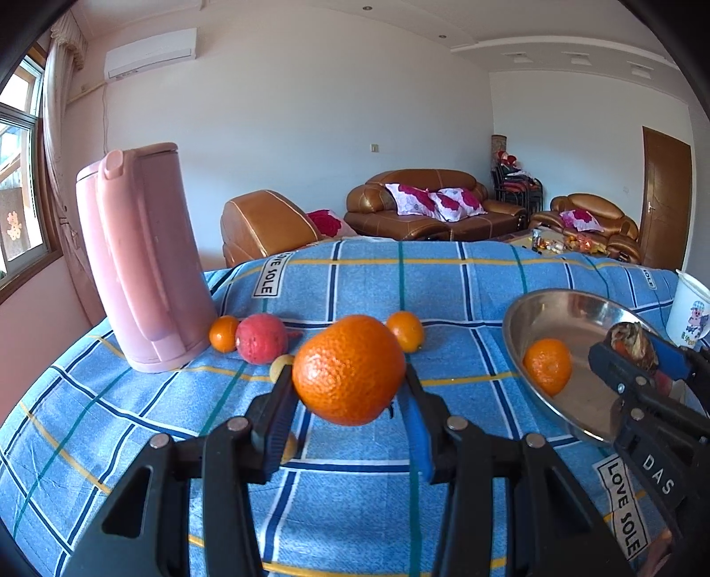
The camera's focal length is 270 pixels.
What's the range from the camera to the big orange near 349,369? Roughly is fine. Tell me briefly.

The big orange near 349,369 sits about 9 centimetres away.

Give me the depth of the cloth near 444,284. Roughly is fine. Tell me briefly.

Depth: 30 centimetres.

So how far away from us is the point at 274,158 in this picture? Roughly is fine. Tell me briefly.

About 208 centimetres.

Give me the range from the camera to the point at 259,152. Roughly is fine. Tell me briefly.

Somewhere near 200 centimetres.

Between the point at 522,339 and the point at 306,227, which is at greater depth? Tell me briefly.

The point at 306,227 is the more distant one.

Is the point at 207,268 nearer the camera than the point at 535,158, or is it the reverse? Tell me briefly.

It's the point at 207,268.

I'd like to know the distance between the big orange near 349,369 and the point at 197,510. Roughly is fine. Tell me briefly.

~13 centimetres

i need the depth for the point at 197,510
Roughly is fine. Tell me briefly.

The point at 197,510 sits about 10 centimetres away.

